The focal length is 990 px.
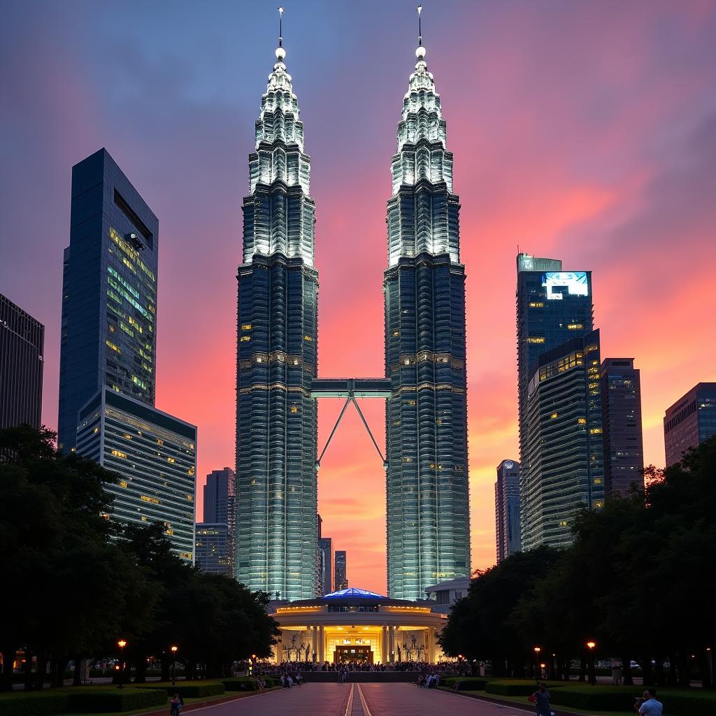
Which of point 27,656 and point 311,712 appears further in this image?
point 27,656

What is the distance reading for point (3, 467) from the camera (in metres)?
63.0

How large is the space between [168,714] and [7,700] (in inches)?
519

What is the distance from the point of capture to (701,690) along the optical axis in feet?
206

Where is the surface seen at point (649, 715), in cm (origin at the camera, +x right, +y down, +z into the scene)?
(902, 1108, 3077)

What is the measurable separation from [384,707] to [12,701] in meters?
26.7

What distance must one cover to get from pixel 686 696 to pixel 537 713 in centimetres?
806

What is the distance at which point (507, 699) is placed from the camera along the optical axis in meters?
75.2

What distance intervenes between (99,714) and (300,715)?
11439mm

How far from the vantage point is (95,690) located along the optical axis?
61.6m

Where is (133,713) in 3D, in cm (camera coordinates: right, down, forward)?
(-1295, 2048, 5722)

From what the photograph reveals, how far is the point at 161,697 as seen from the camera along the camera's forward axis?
66062 millimetres

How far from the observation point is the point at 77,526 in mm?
73250

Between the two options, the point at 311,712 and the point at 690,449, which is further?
the point at 690,449

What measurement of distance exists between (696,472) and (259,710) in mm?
35966

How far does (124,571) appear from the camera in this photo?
6538 centimetres

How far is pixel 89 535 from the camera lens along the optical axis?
74.9 metres

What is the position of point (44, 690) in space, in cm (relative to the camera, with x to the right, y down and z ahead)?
(-2037, 2159, 6450)

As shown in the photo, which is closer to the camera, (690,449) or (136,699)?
(136,699)

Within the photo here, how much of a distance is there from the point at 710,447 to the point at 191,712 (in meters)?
39.2

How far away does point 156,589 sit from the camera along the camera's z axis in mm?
77062
